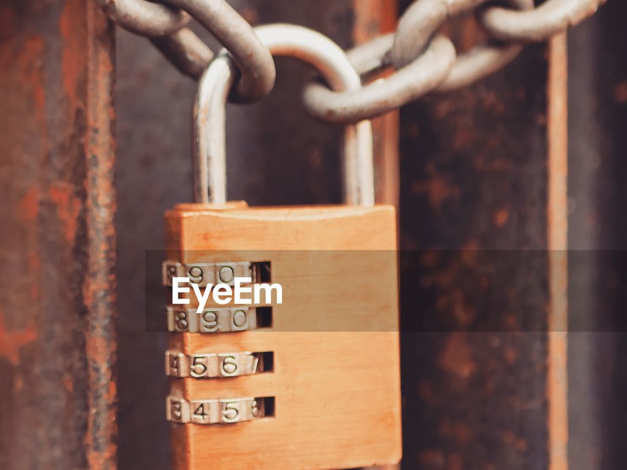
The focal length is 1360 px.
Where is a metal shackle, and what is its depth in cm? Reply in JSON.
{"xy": [219, 99], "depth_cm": 23.3}
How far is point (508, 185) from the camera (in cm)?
25.5
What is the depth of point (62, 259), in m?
0.23
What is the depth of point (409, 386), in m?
0.27
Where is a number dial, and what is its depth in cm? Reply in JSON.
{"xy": [213, 364], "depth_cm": 23.4}
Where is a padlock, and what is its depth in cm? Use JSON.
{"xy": [300, 340], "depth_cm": 23.9}
